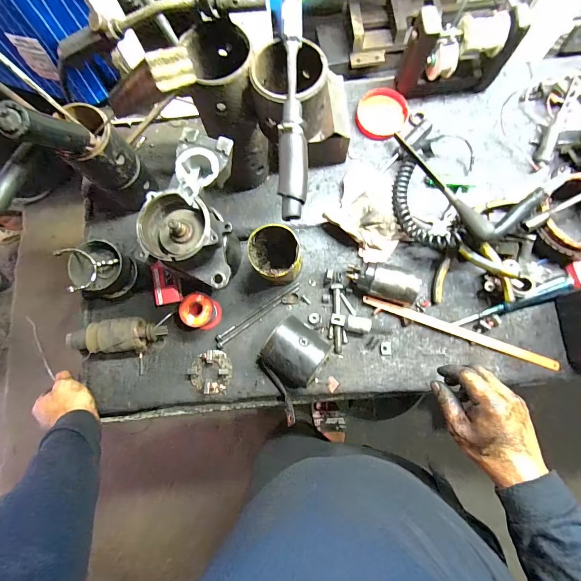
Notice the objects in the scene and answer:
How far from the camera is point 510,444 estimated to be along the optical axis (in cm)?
34.4

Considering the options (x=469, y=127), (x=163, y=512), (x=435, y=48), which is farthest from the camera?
(x=163, y=512)

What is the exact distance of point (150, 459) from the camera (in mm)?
1120

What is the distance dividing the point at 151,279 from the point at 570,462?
177.1cm

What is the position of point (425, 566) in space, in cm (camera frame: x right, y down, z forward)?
(10.2, 21.0, 24.7)

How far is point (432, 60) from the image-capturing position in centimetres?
51.6

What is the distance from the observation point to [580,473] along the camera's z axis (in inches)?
52.54

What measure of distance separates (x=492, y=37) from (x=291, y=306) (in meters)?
0.506

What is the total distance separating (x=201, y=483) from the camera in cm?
113.5

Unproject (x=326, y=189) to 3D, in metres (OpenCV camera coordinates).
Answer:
(0.063, -0.177, 0.574)

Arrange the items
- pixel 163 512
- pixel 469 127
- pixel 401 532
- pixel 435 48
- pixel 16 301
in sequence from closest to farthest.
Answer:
pixel 401 532 < pixel 435 48 < pixel 469 127 < pixel 163 512 < pixel 16 301

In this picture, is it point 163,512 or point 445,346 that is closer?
point 445,346

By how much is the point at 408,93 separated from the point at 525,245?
0.324 m

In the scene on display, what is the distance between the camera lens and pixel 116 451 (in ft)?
3.591

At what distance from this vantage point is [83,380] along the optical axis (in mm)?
513

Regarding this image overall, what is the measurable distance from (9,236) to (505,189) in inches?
75.54

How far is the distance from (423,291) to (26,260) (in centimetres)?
146.5

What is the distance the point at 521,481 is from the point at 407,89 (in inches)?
23.36

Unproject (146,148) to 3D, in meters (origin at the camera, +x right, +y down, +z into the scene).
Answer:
(-0.262, -0.258, 0.594)

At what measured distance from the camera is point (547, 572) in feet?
1.007

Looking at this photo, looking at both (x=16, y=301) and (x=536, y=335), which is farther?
(x=16, y=301)

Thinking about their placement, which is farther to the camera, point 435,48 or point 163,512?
point 163,512

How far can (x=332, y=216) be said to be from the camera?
1.726 feet
